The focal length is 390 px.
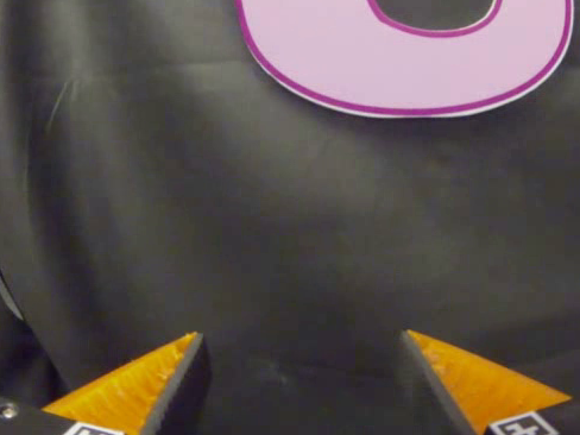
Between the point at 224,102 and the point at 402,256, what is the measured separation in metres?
0.189

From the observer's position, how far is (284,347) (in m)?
0.333

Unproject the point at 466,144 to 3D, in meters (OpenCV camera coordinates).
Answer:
(0.127, -0.059, 0.256)

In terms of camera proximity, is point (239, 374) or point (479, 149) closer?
point (479, 149)

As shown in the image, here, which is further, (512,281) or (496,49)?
(512,281)

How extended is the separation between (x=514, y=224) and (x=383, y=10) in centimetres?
21.2

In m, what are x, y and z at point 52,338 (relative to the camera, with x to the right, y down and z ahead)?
(-0.244, 0.148, 0.331)

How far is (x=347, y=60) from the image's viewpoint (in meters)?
0.240

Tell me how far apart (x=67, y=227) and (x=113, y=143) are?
9.9 cm

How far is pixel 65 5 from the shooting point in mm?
227

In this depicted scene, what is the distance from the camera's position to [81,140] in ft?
0.900

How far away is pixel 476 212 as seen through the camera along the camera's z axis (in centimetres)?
27.6

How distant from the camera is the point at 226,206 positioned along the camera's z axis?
291 mm

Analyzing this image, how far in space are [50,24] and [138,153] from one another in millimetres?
149

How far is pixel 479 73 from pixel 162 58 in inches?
9.01

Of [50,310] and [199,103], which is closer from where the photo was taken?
[199,103]

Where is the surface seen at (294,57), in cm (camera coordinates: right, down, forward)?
(0.2, -12.3, 24.3)

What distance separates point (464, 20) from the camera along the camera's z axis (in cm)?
21.9

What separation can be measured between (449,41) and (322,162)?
0.443 feet

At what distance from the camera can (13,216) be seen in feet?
0.942

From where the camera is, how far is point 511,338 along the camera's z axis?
1.035 ft
